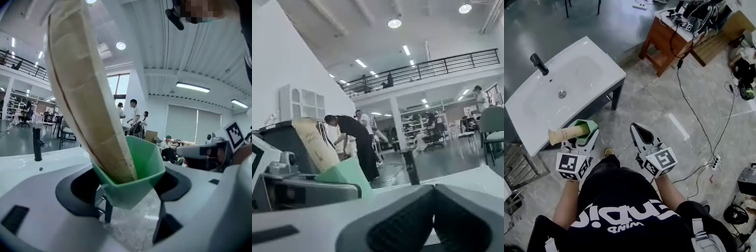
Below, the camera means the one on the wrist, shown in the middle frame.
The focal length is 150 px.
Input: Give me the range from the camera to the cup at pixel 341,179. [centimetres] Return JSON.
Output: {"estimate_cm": 20}
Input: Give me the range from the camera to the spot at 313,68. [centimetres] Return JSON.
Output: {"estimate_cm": 349}
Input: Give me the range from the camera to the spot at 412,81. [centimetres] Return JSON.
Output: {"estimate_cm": 612}
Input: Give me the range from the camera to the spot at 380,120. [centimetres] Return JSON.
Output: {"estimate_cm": 689}
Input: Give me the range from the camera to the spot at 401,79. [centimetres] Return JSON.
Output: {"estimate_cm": 667}
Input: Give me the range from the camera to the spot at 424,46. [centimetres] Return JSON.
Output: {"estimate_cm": 621}
